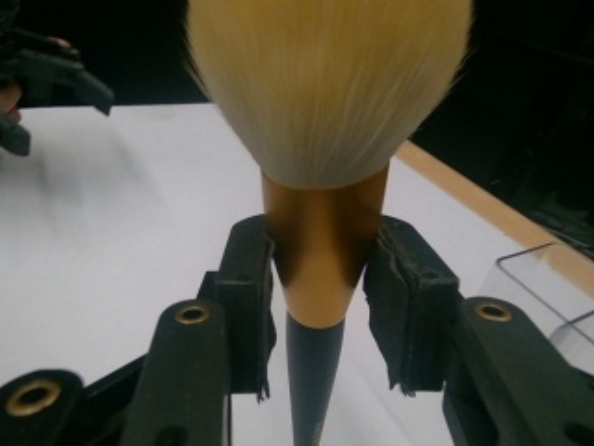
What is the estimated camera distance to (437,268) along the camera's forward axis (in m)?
0.08

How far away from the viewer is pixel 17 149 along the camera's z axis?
0.965 ft

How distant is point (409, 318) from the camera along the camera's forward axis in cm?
7.4

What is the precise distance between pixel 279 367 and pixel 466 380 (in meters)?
0.21

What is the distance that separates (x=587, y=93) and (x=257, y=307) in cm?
165.4

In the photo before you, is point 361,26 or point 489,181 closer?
point 361,26

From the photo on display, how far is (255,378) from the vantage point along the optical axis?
0.254ft

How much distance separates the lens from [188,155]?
1.532 ft

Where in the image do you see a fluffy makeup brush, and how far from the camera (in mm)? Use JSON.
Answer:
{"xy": [323, 112], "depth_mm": 65}

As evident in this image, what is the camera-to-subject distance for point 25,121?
46.4 cm

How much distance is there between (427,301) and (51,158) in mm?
449

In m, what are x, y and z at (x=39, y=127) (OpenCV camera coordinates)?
(-0.301, -0.112, 0.460)

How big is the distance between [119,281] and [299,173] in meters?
0.26

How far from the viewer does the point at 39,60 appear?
339 mm

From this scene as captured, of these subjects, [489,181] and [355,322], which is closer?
[355,322]

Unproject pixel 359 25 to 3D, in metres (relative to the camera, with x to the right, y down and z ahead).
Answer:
(0.009, -0.029, 0.059)

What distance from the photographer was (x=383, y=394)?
0.26 metres
